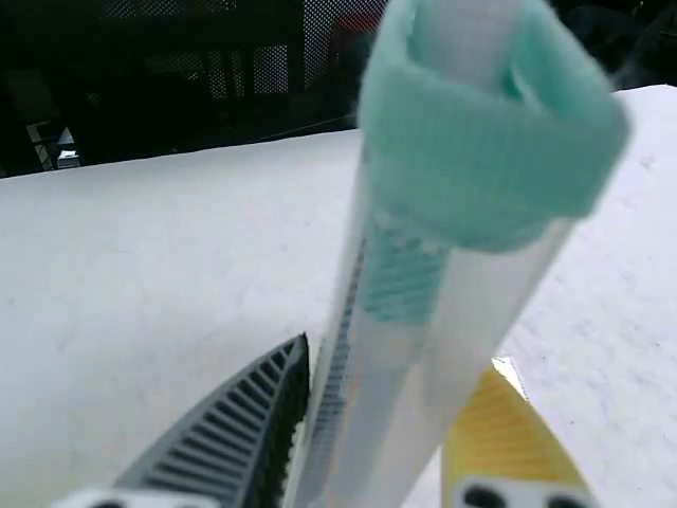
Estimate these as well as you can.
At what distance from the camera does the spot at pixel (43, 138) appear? about 155.0 centimetres
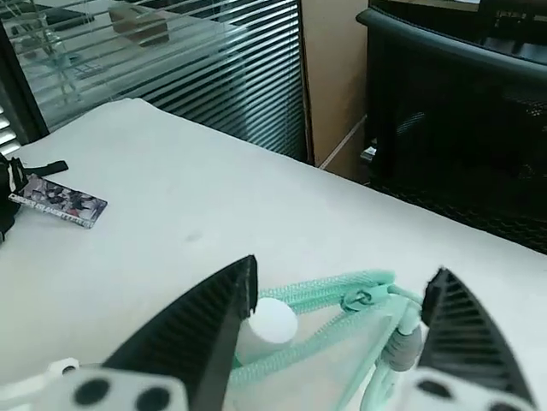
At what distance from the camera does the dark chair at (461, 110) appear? about 52.4 centimetres
